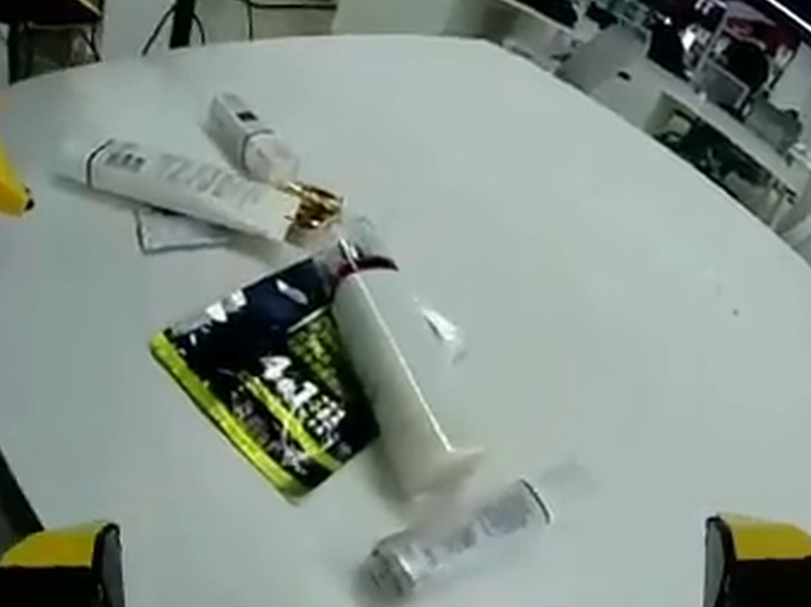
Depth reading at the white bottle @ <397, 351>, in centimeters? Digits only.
25.3
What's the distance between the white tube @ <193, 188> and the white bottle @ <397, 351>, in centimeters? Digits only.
18.1
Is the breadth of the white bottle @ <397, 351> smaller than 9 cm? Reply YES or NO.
YES
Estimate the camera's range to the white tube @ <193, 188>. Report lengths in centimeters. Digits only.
31.1
